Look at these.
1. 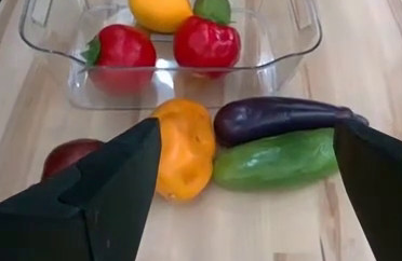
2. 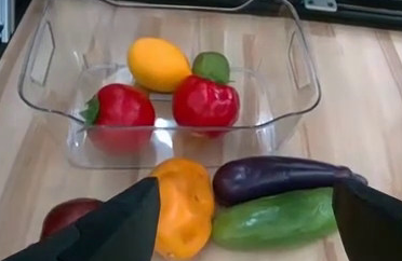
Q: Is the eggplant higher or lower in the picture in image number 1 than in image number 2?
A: higher
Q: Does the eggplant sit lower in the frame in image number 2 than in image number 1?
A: yes
